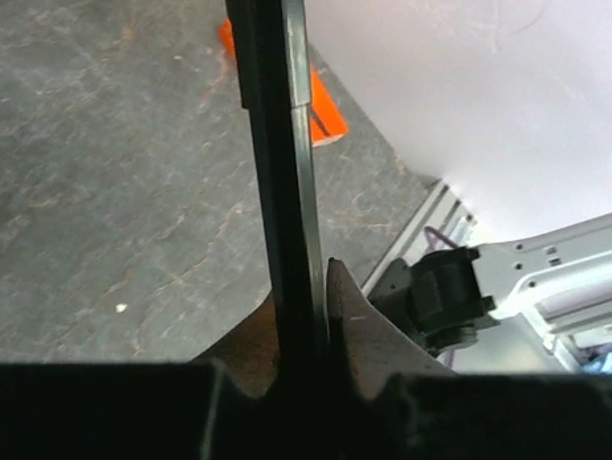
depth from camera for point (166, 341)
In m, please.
0.427 metres
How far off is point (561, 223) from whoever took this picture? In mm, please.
742 millimetres
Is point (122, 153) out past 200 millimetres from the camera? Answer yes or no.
yes
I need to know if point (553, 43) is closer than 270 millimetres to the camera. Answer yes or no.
no
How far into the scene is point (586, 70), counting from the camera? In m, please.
0.617 metres
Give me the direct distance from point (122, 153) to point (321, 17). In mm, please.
410 millimetres
